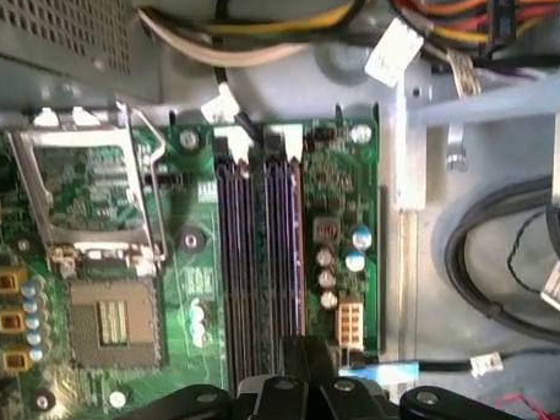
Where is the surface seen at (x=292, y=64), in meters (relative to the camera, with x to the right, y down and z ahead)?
(0.005, -0.062, 0.207)

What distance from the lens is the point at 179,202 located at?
207mm

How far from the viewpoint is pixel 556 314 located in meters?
0.221

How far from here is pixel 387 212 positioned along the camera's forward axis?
0.216 metres

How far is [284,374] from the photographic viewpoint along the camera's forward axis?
5.26 inches

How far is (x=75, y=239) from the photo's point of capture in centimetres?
20.3

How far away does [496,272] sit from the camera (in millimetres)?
224

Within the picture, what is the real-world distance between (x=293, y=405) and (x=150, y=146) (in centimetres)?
13.0

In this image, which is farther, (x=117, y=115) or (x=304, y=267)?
(x=304, y=267)

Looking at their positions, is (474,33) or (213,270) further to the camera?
(213,270)

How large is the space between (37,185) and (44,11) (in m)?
0.098

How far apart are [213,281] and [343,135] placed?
0.084m

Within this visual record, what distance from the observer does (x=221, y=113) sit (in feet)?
0.678

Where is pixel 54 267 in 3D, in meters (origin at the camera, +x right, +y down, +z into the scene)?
(-0.099, 0.025, 0.209)

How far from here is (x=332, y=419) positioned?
10.4 centimetres

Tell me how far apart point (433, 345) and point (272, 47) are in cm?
15.4

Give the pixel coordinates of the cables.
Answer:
[515, 274]

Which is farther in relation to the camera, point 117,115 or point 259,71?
point 259,71
